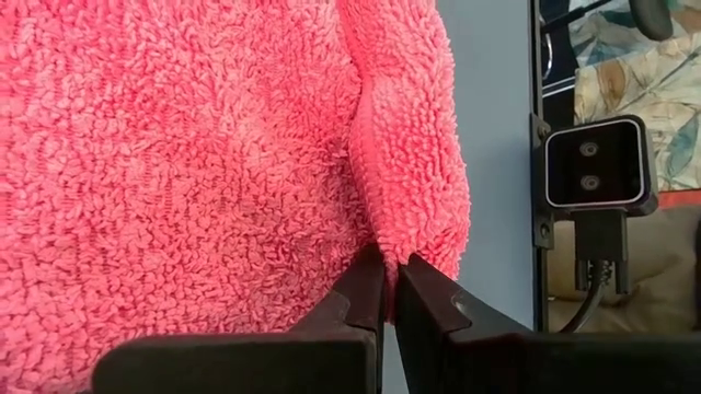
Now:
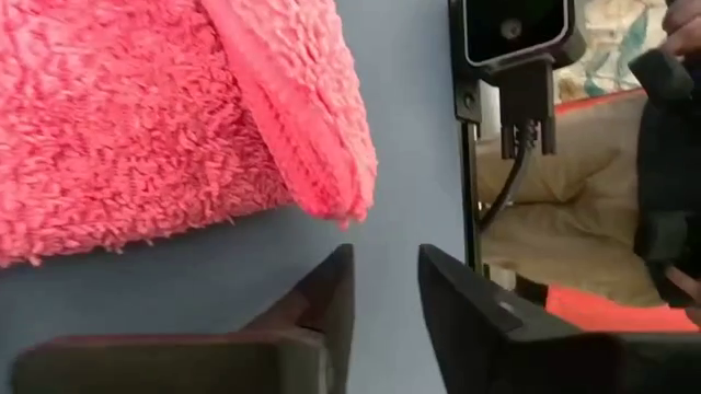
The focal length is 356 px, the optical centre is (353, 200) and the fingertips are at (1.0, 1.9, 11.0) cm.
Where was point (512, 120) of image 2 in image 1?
[586, 256]
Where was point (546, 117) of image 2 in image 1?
[620, 260]
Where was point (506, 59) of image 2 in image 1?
[583, 206]
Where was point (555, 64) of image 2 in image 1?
[629, 213]
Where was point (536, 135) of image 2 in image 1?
[609, 274]
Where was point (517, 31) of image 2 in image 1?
[595, 184]
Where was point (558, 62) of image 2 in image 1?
[631, 213]
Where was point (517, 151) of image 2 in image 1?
[590, 285]
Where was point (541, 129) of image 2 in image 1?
[615, 270]
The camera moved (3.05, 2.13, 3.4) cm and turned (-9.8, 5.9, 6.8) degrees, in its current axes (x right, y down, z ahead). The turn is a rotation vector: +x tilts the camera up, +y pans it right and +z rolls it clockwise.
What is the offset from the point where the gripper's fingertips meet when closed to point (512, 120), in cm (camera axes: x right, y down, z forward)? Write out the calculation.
Same point in image 1: (586, 256)
Lens distortion: small
Without the rotation = (586, 256) rotated by (9.8, -5.9, -6.8) degrees = (537, 169)
Disparity in y = 169 - 120 = 49 px
Pixels from centre = 169 - 200 = -31 px
Depth = (focal length · move down - pixels from centre · move ahead) / disparity = (356 · 2.13 - (-31) · 3.4) / 49 = (758.28 - (-105.4)) / 49 = 863.68 / 49 = 17.6 cm
Right of the camera = (x - centre x) · depth / focal length = (512 - 353) · 17.6 / 356 = 7.9 cm
Down from the camera = (y - centre y) · depth / focal length = (120 - 200) · 17.6 / 356 = -4.0 cm
From the fingertips = (right, down, depth) - fingertips = (7.9, -4.0, 17.6) - (1.0, 1.9, 11.0) = (6.9, -5.9, 6.6) cm
Between the fingers? no
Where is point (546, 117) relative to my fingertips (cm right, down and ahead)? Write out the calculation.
Same point in image 1: (620, 260)
Lens distortion: small
Without the rotation = (620, 260) rotated by (9.8, -5.9, -6.8) degrees = (567, 169)
Disparity in y = 169 - 117 = 52 px
Pixels from centre = 169 - 200 = -31 px
Depth = (focal length · move down - pixels from centre · move ahead) / disparity = (356 · 2.13 - (-31) · 3.4) / 52 = (758.28 - (-105.4)) / 52 = 863.68 / 52 = 16.6 cm
Right of the camera = (x - centre x) · depth / focal length = (546 - 353) · 16.6 / 356 = 9.0 cm
Down from the camera = (y - centre y) · depth / focal length = (117 - 200) · 16.6 / 356 = -3.9 cm
From the fingertips = (right, down, depth) - fingertips = (9.0, -3.9, 16.6) - (1.0, 1.9, 11.0) = (8.0, -5.8, 5.6) cm
Between the fingers? no
